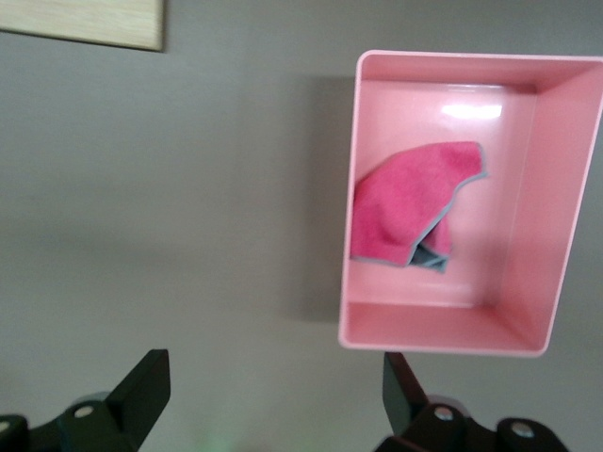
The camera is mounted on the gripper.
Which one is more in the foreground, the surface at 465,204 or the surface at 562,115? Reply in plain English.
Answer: The surface at 562,115 is nearer.
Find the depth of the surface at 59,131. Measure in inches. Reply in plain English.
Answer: Its depth is about 18.8 inches.
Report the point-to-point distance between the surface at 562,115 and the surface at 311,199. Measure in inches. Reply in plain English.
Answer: 11.9 inches
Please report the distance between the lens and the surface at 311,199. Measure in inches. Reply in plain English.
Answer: 19.1 inches.
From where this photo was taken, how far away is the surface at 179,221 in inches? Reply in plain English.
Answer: About 19.7 inches from the camera.
